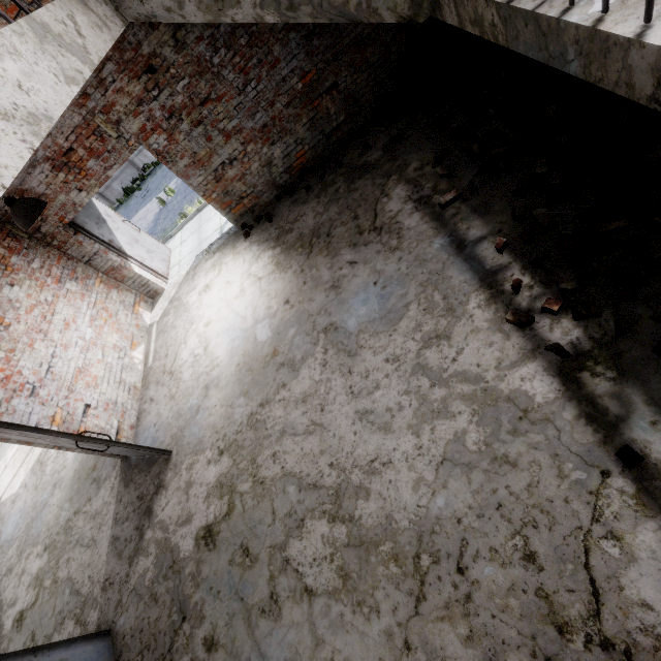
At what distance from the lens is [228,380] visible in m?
5.15

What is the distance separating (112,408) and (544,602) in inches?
255

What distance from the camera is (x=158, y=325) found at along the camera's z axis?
24.0 ft

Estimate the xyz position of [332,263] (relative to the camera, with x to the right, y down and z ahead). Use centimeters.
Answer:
(2, -100, 498)

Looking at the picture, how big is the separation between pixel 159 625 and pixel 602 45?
6.53 meters

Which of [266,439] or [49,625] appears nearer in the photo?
[266,439]

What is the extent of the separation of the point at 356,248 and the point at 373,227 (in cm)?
39

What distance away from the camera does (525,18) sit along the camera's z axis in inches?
89.7

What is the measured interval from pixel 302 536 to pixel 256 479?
3.04ft

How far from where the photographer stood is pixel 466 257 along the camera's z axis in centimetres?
375

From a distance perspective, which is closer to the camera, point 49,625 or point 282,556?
point 282,556

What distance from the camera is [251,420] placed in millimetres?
4512

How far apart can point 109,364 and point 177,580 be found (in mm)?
4030

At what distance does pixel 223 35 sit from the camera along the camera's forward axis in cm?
480

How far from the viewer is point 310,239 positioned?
5562 mm

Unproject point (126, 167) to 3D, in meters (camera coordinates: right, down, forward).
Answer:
(-11.65, -9.29, 18.88)

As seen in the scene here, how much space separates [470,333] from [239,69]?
528cm

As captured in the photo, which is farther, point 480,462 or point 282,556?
point 282,556

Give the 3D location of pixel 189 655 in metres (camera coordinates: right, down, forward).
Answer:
(-1.51, 3.48, 3.54)

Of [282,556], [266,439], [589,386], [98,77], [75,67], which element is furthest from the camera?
[98,77]

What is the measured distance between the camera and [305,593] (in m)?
3.15

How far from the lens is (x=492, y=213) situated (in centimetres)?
382

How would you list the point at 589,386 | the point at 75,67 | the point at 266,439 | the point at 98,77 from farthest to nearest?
the point at 98,77 > the point at 266,439 > the point at 589,386 > the point at 75,67
